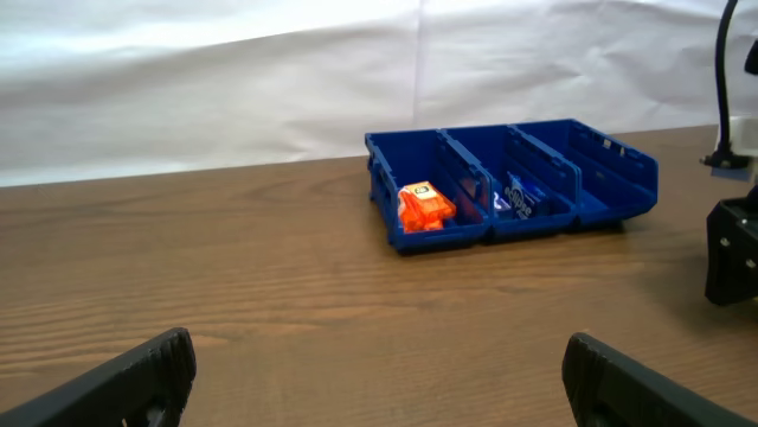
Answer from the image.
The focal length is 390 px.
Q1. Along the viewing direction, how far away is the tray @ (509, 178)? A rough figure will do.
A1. about 48 cm

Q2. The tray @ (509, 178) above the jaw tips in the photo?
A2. yes

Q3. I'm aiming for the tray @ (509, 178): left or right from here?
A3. right

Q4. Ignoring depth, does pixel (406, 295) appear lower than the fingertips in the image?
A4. no

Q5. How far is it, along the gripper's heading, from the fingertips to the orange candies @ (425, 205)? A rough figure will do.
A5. about 30 cm

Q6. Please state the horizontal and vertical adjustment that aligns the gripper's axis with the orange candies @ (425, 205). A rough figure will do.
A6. 4 cm to the right, 10 cm down

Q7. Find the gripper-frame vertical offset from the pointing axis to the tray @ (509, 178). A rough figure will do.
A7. 10 cm down

